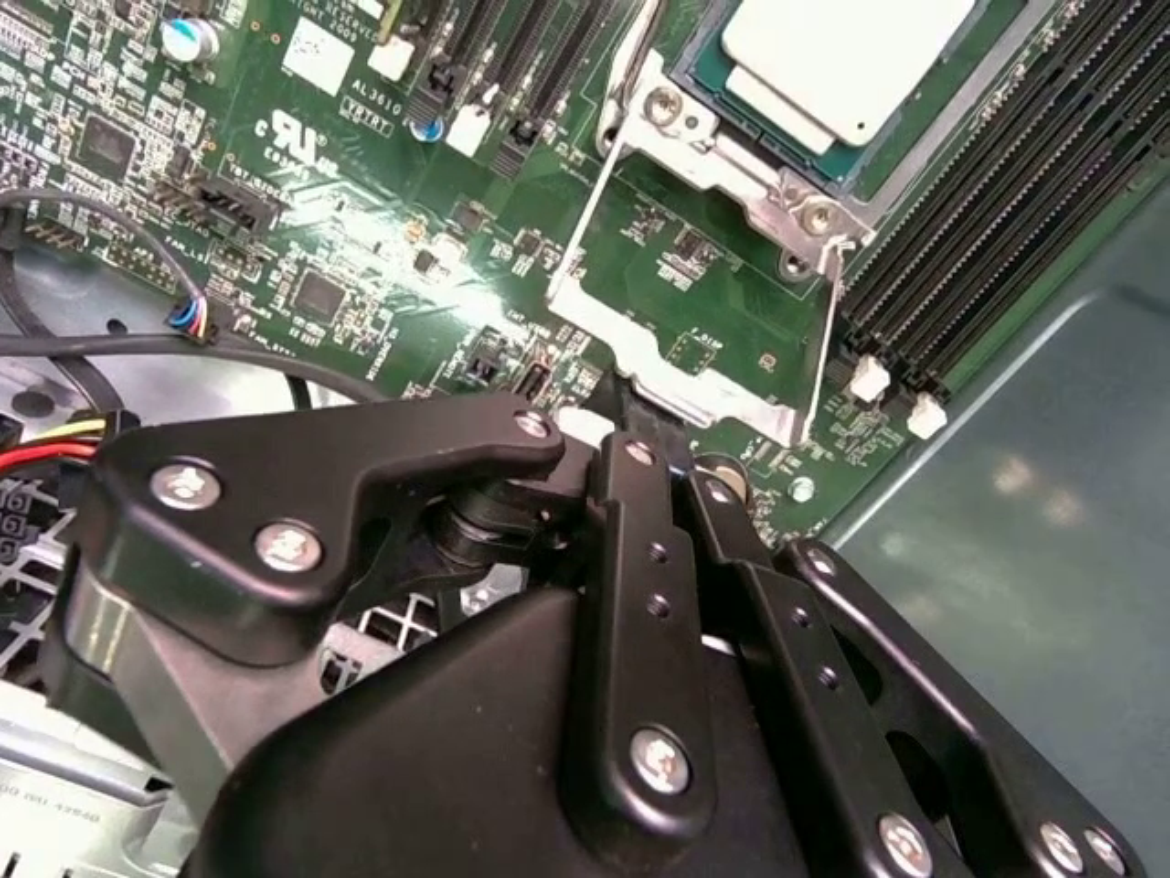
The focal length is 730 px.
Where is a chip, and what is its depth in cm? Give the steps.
Pixel: (106, 147)
Endpoints: (94, 170), (116, 127)
Size in pixels = √((116 − 94)² + (170 − 127)²) = 48 px
Real size ≈ 1.2 cm
Distance = focal length × real size ÷ size in pixels = 730 × 1.2 ÷ 48 = 18.2 cm
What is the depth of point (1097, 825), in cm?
8.9
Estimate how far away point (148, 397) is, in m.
0.22
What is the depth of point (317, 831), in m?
0.05
